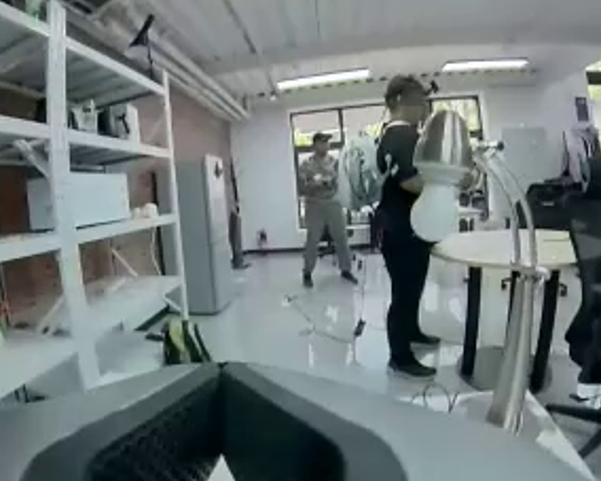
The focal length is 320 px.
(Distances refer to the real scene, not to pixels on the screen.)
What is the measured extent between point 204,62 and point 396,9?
86.70 inches

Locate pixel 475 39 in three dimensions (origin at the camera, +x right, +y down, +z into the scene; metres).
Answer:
(2.073, -2.162, 3.097)

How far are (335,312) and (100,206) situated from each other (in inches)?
82.89

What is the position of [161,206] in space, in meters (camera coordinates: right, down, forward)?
(-1.216, -0.286, 2.616)

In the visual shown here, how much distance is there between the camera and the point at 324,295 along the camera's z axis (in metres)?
3.233

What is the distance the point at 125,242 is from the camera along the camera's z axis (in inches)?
87.56

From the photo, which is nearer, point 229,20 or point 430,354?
point 430,354

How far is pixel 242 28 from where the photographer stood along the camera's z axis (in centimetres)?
268.4

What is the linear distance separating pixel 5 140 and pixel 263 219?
4278 mm

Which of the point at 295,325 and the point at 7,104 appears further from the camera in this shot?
the point at 295,325

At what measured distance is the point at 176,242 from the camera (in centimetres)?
191.9

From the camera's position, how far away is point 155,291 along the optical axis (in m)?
1.687

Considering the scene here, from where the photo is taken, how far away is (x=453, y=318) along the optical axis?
2521 mm

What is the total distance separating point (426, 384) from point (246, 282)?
2.378m

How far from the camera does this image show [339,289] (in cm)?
338.2

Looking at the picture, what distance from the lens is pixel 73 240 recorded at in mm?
1025

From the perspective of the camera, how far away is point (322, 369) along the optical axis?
75.74 inches

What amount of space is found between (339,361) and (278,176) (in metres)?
3.454

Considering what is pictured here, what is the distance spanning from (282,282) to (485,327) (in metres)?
2.110

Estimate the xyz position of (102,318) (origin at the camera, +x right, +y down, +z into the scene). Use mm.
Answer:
(-869, 378, 1249)

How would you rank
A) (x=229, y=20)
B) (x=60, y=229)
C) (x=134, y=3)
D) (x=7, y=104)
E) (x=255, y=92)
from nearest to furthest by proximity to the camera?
1. (x=60, y=229)
2. (x=7, y=104)
3. (x=134, y=3)
4. (x=229, y=20)
5. (x=255, y=92)

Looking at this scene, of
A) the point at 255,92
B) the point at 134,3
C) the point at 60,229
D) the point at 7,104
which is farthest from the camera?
the point at 255,92

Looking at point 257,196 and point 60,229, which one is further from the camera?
point 257,196
